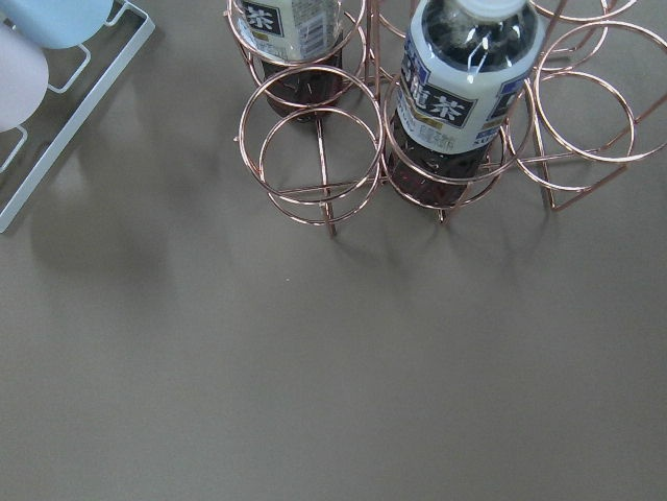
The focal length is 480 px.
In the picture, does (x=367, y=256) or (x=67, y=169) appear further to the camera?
(x=67, y=169)

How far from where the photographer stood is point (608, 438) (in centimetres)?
36.1

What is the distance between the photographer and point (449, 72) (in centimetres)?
22.2

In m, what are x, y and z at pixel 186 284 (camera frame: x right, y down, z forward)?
(-0.123, 0.026, 0.402)

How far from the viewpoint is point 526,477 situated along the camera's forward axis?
36.1 centimetres

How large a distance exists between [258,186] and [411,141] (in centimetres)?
16.0

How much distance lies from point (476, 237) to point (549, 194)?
0.068 meters

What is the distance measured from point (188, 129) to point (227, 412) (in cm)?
24.1

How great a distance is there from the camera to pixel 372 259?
395 mm

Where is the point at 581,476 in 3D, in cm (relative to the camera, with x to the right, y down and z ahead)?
(18.3, 16.5, 35.8)

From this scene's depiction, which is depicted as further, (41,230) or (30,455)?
(41,230)

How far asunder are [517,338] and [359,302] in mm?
126

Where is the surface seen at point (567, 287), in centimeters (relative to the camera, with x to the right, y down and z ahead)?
(18.3, 2.7, 38.0)

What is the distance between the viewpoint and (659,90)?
398 millimetres

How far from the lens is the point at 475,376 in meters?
0.375

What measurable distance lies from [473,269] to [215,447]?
0.247 m

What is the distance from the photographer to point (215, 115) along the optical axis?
423 millimetres

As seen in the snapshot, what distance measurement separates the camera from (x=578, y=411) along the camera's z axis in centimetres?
36.5

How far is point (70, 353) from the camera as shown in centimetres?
40.0

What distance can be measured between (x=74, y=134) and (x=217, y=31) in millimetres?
156
